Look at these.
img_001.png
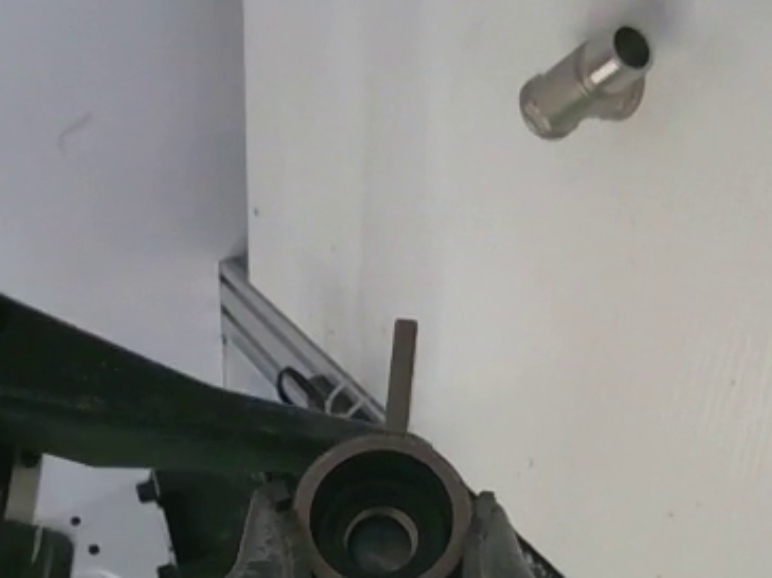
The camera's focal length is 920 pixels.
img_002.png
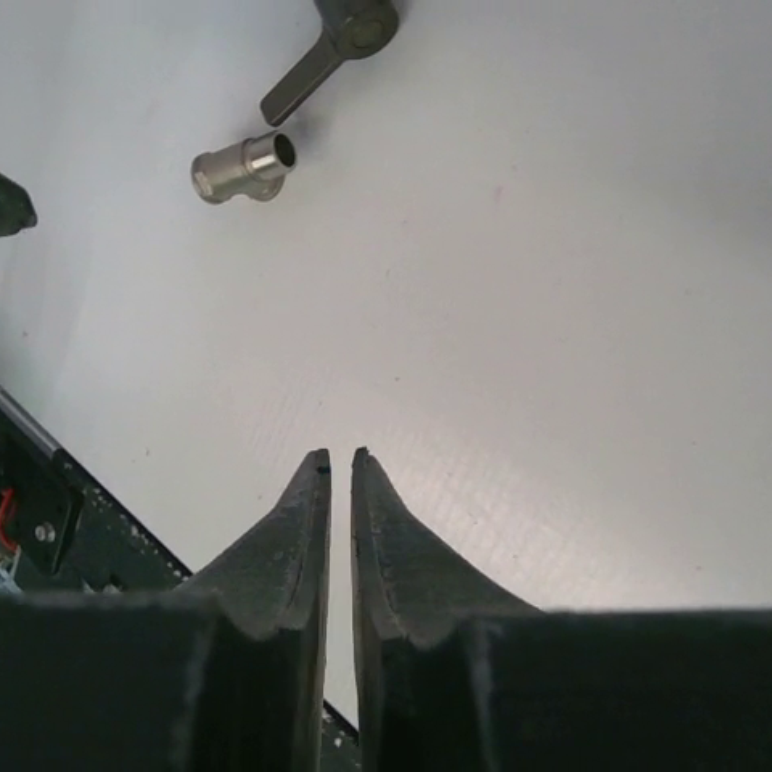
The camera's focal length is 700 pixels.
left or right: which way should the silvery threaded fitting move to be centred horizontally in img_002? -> right
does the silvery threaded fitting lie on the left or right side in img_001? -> right
